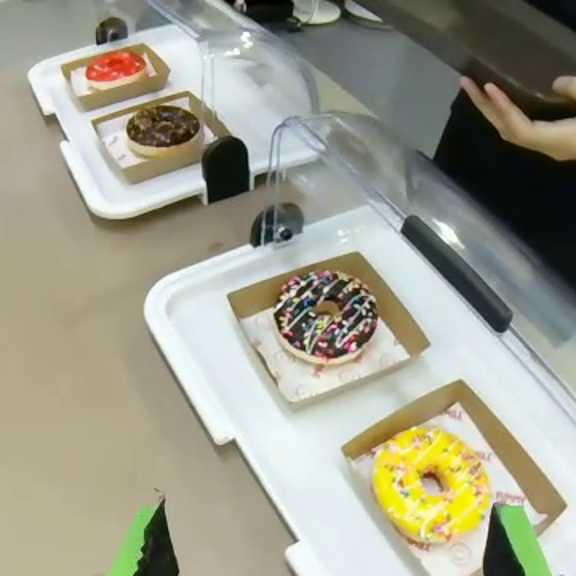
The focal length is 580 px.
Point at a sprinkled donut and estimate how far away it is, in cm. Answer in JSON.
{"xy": [325, 309], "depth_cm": 51.4}
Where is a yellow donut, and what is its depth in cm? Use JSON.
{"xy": [429, 517], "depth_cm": 40.7}
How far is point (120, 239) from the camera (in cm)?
59.2
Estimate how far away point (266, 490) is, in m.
0.44
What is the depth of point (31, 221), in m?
0.60
